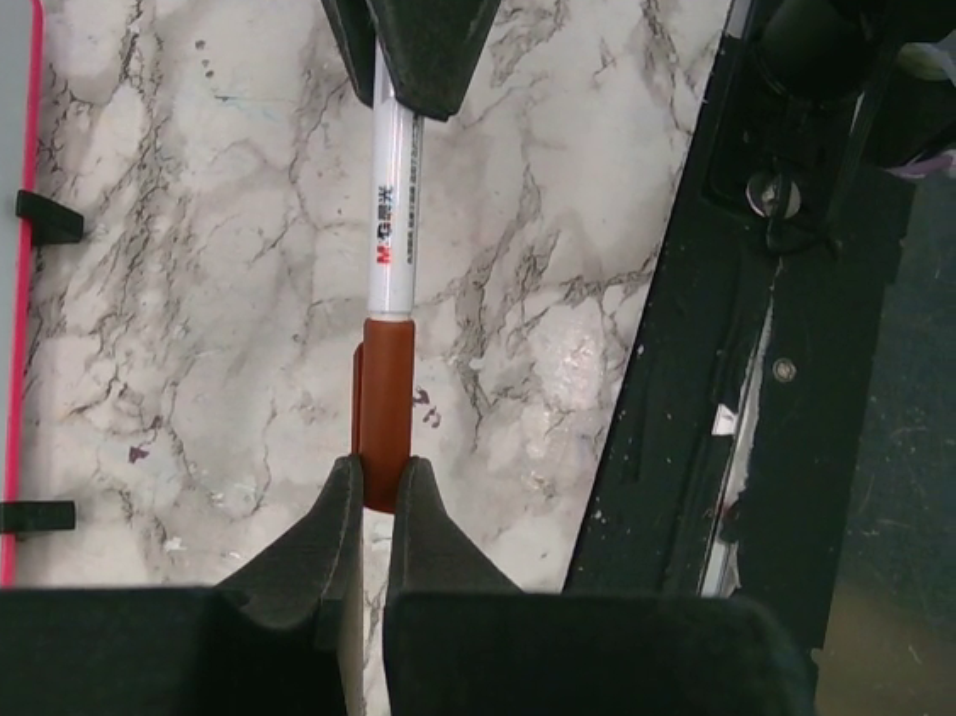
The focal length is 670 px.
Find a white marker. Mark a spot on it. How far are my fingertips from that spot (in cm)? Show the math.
Where the fingertips would meet: at (388, 474), depth ≈ 14.9 cm
White marker: at (399, 128), depth ≈ 12.9 cm
Forward = object depth - fingertip depth = 12.9 - 14.9 = -2.0 cm
Right of the fingertips ≈ 0.3 cm
Down from the fingertips ≈ -7.0 cm
Total distance = sqrt(forward^2 + right^2 + down^2) = sqrt((-2.0)^2 + 0.3^2 + (-7.0)^2) = 7.3 cm
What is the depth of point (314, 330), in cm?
33.1
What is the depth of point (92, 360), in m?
0.32
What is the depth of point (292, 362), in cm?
32.6
